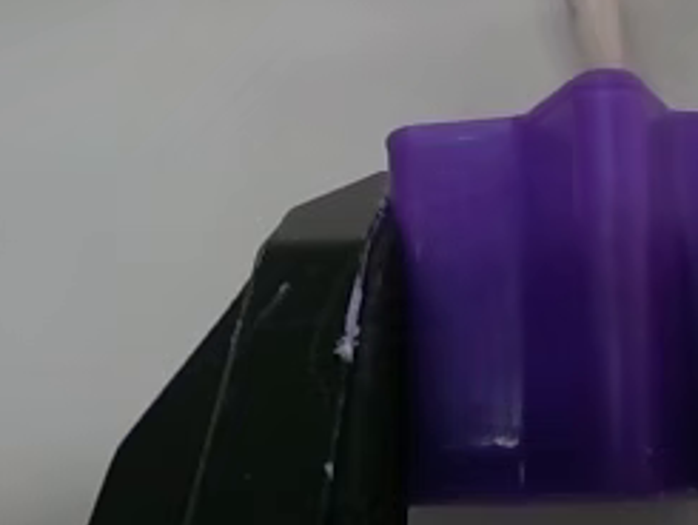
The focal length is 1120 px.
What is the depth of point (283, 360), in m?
0.067
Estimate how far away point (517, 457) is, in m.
0.078
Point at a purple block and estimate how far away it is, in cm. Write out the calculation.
Location: (605, 241)
Edge pixels: (593, 72), (615, 494)
Size in the image = √((615 − 593)² + (494 − 72)²) = 423 px
True size ≈ 3.0 cm
Depth = focal length × true size ÷ size in the image = 1120 × 3.0 ÷ 423 = 7.9 cm
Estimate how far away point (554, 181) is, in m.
0.082
